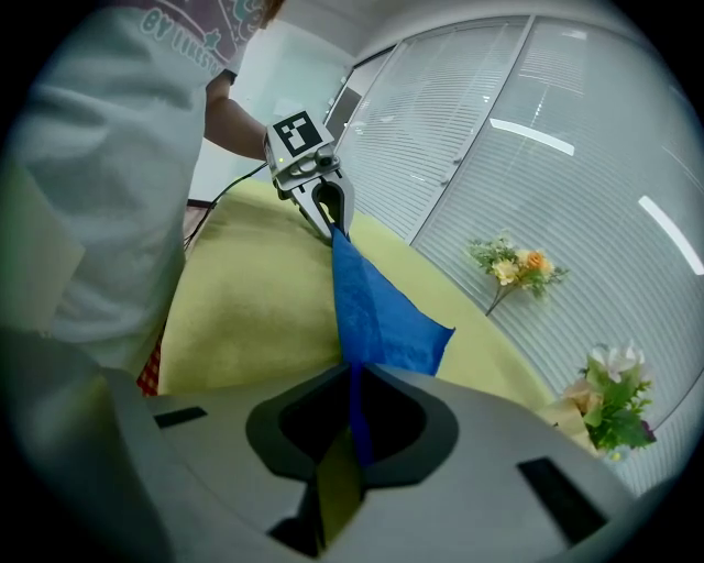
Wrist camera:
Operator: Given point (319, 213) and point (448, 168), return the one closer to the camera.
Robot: point (319, 213)
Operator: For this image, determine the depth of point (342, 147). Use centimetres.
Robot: 112.6 centimetres
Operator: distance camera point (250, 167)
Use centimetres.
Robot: 156.0 centimetres
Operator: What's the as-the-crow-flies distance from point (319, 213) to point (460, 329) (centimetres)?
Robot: 30.4 centimetres
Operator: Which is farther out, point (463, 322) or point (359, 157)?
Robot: point (359, 157)
